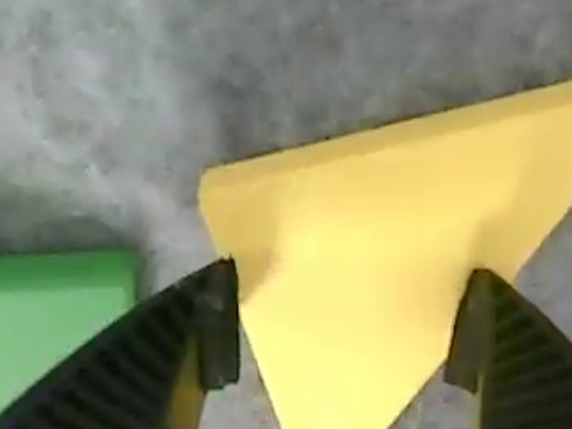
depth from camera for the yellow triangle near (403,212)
11.8 centimeters
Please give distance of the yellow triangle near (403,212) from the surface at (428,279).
1.3 centimeters
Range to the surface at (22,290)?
12.5 centimeters
